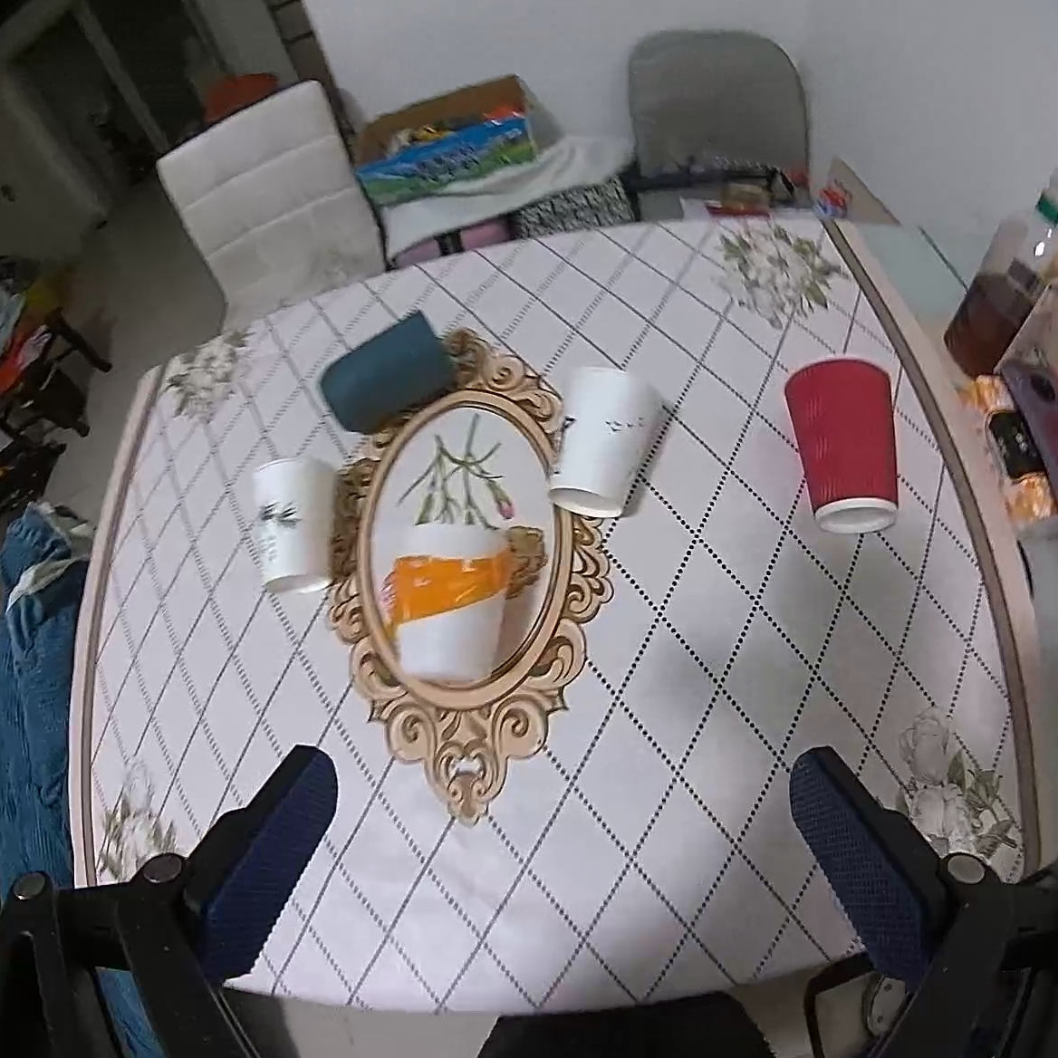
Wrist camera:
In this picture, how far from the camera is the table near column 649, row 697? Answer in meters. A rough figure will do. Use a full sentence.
Looking through the camera, the table near column 649, row 697 is about 0.36 meters away.
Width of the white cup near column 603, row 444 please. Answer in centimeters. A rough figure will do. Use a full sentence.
The white cup near column 603, row 444 is approximately 7 centimeters in width.
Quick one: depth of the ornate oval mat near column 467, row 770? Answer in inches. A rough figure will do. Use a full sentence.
The z-distance from the camera to the ornate oval mat near column 467, row 770 is 14 inches.
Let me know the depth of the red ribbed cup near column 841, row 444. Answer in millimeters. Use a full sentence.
The red ribbed cup near column 841, row 444 has a depth from the camera of 336 millimeters.
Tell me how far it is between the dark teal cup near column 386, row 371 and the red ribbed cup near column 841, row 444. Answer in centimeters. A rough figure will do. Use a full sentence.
The actual distance between the dark teal cup near column 386, row 371 and the red ribbed cup near column 841, row 444 is close to 35 centimeters.
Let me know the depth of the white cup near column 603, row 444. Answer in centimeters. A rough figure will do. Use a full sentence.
The z-distance from the camera to the white cup near column 603, row 444 is 36 centimeters.
